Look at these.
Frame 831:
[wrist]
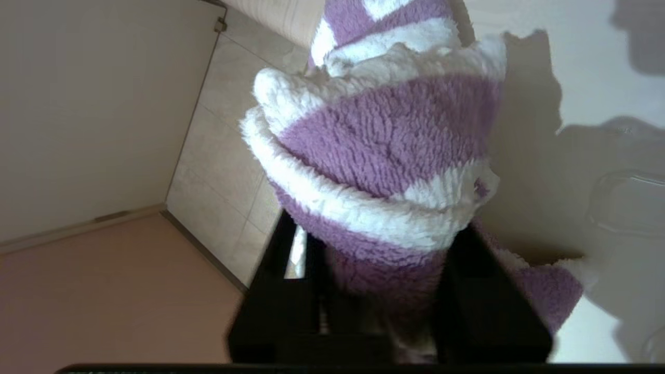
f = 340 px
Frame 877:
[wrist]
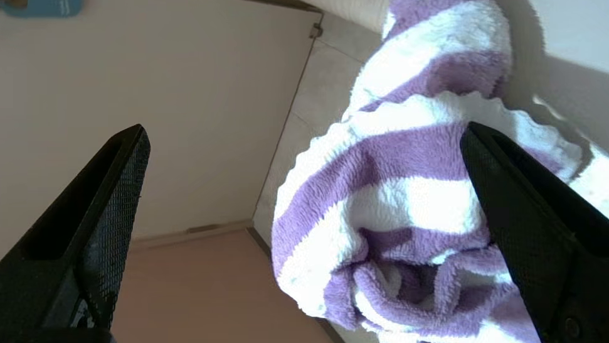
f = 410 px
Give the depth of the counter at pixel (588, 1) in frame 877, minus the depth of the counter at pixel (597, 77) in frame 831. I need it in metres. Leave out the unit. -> 0.036
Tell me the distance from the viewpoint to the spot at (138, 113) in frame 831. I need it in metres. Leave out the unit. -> 1.231
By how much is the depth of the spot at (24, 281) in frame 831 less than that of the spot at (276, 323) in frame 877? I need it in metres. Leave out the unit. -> 0.360
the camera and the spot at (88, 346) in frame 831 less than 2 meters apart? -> Yes.
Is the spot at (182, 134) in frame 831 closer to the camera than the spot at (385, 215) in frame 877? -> No.
